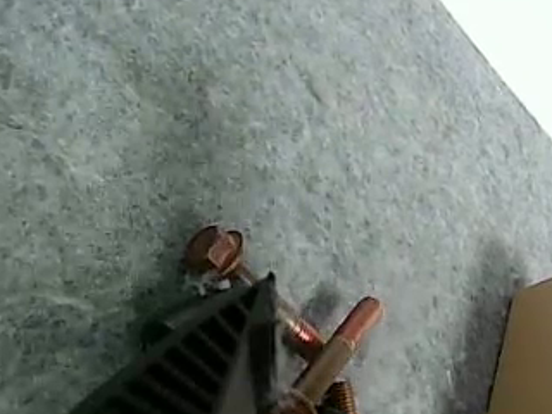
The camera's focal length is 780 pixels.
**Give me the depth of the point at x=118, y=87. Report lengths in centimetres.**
approximately 24.4 cm

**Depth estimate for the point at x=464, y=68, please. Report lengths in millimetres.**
approximately 468 mm

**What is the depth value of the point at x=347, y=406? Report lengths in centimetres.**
approximately 25.7 cm

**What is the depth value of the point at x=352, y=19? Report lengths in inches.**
approximately 14.9 in

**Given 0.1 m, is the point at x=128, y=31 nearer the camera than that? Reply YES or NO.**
NO

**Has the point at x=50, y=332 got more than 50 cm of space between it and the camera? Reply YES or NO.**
NO

